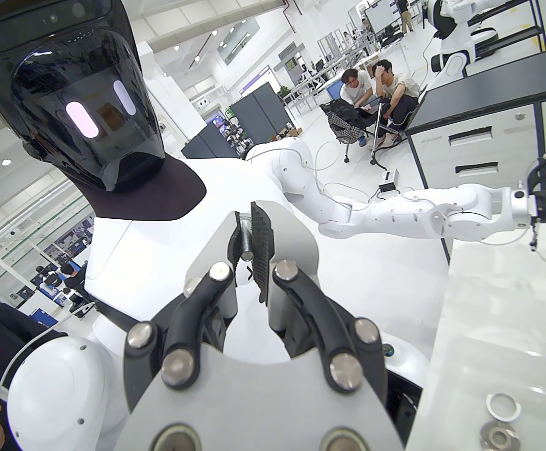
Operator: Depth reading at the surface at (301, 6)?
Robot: About 18.1ft from the camera.
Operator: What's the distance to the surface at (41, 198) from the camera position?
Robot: Maybe 13.1ft.
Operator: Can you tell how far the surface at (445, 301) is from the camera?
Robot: I'd say 1.7ft.
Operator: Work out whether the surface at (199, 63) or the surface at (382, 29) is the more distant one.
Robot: The surface at (199, 63) is the more distant one.
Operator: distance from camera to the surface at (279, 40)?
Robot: Its depth is about 19.0ft.
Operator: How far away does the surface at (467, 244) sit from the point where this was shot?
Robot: I'd estimate 1.9ft.
